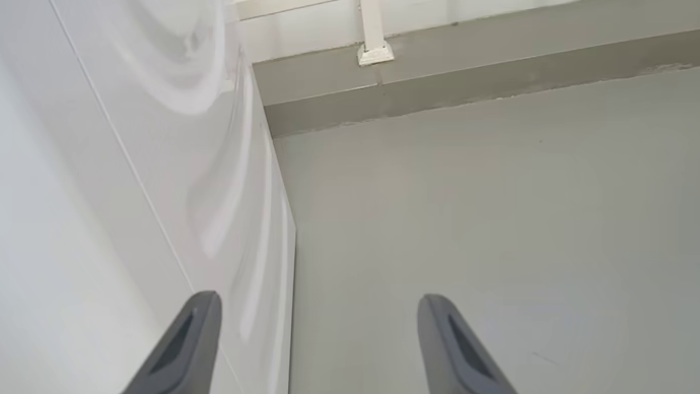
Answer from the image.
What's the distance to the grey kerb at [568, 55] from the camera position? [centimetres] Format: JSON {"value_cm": 98.6}
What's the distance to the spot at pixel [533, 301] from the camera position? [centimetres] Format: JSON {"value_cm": 59.8}
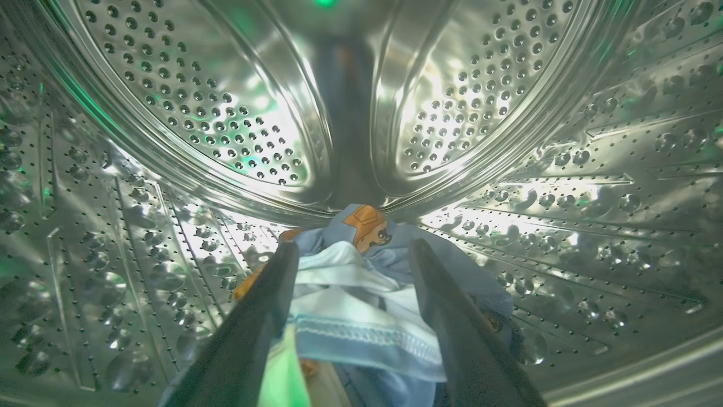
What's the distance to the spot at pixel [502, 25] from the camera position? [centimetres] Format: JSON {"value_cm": 23.9}
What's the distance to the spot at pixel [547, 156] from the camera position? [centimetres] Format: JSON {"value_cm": 25.5}
